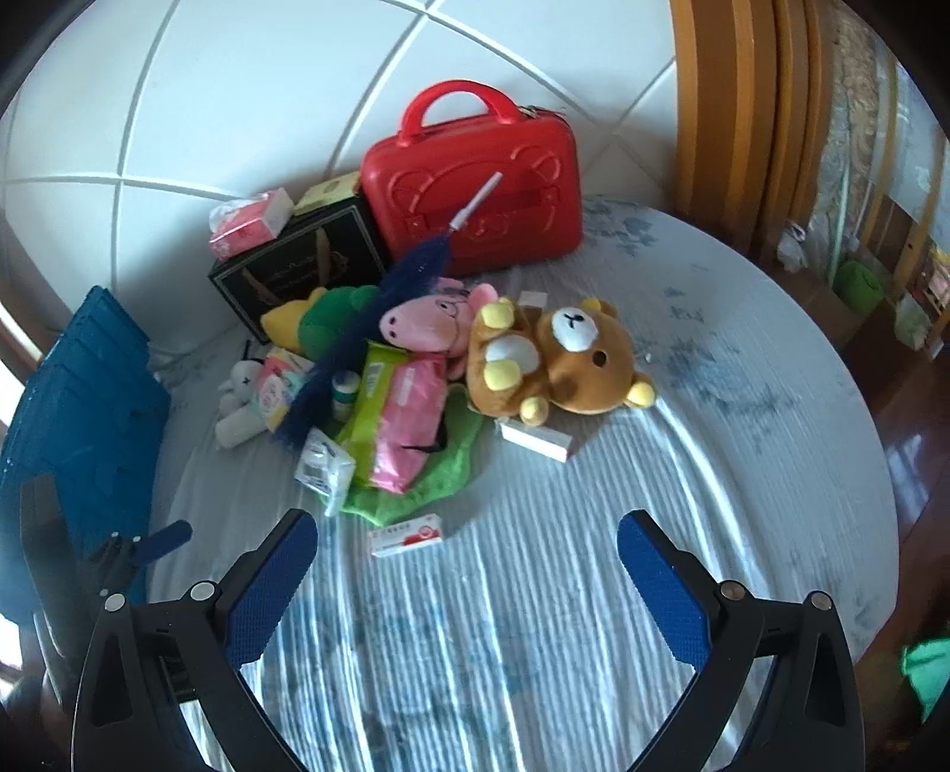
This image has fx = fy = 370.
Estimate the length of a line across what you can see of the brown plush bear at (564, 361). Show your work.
True size ≈ 16.4 cm
Edge pixels: (468, 361), (633, 362)
Size in the image = √((633 - 468)² + (362 - 361)²) = 165 px
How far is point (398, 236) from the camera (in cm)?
46.5
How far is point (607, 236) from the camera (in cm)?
55.0
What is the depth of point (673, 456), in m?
0.333
